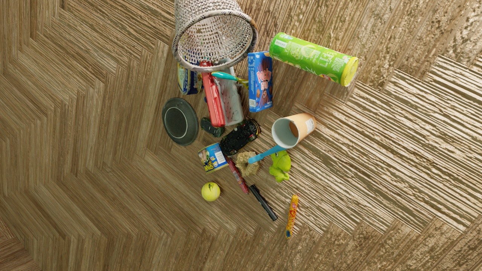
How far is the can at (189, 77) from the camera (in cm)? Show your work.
Edge pixels: (182, 66), (182, 94)
True span ~ 9.0 cm
Span in pixels = 94 - 66 = 28 px
Focal length ~ 350 px
Distance from the camera = focal length * true span / span in pixels = 350 * 9.0 / 28 = 112.5 cm
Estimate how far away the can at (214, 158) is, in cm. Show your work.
Edge pixels: (207, 146), (217, 170)
True span ~ 8.6 cm
Span in pixels = sqrt((217 - 207)**2 + (170 - 146)**2) = 26 px
Distance from the camera = focal length * true span / span in pixels = 350 * 8.6 / 26 = 115.8 cm
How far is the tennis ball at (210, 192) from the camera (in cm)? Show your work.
Edge pixels: (211, 181), (211, 201)
True span ~ 6.8 cm
Span in pixels = 201 - 181 = 20 px
Distance from the camera = focal length * true span / span in pixels = 350 * 6.8 / 20 = 119.0 cm
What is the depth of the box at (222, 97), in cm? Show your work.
Edge pixels: (219, 68), (230, 125)
True span ~ 17.4 cm
Span in pixels = sqrt((230 - 219)**2 + (125 - 68)**2) = 58 px
Distance from the camera = focal length * true span / span in pixels = 350 * 17.4 / 58 = 105.0 cm
